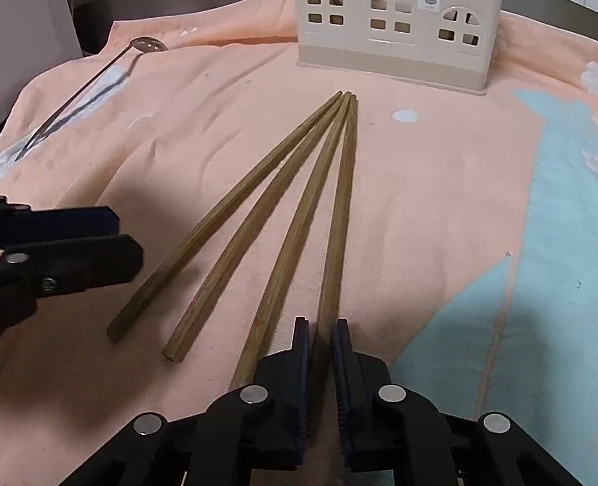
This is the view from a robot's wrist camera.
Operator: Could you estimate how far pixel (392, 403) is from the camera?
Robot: 73 mm
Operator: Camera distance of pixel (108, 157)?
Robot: 228 mm
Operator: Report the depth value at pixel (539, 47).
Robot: 279 mm
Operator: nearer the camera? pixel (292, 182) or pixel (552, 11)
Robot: pixel (292, 182)
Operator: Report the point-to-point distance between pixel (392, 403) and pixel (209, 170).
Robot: 173 mm
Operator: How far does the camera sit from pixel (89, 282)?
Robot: 101 mm
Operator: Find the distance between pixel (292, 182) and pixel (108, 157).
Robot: 151 mm
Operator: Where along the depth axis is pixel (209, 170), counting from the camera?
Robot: 204 mm
